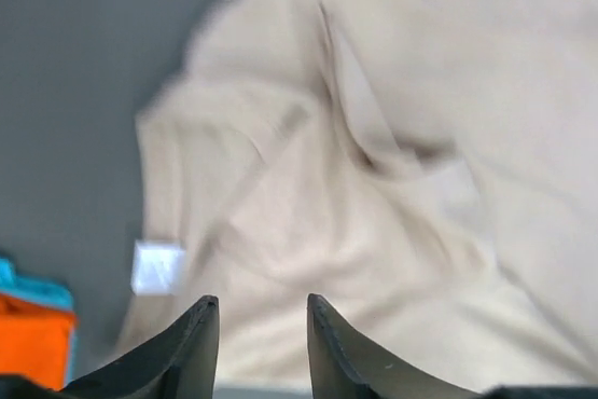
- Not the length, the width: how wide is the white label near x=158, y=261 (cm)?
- 3.0 cm, roughly.
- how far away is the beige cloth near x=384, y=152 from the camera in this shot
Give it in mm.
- 264 mm.
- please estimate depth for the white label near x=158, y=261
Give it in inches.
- It's 10.6 in away.
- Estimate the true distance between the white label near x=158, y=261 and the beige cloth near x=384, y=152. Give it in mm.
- Best guess: 158 mm.
